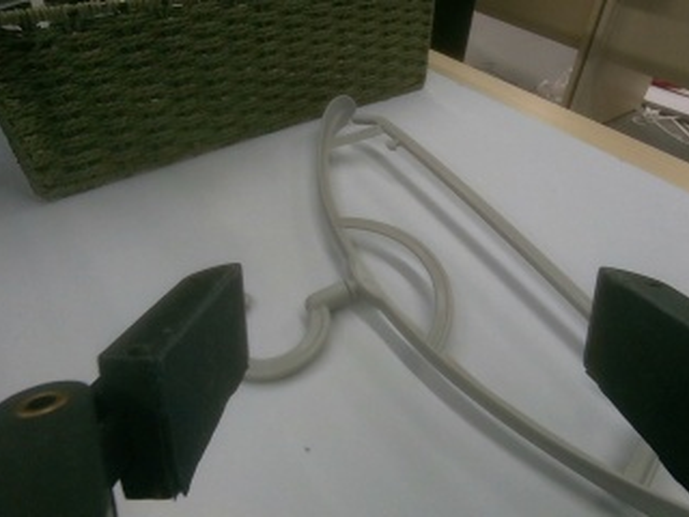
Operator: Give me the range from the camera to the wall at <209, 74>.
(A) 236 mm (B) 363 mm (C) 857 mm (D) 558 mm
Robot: (B) 363 mm
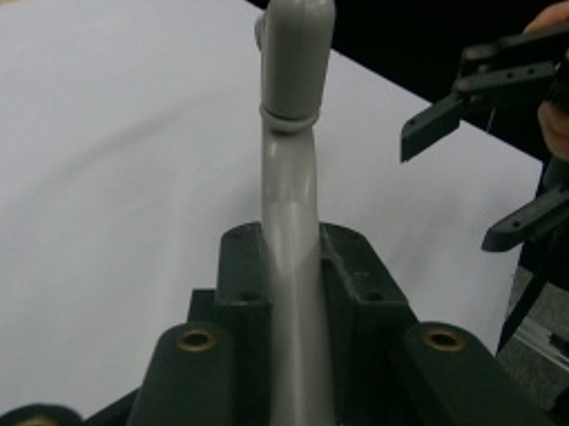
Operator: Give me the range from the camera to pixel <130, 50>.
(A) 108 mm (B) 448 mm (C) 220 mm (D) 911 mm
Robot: (B) 448 mm
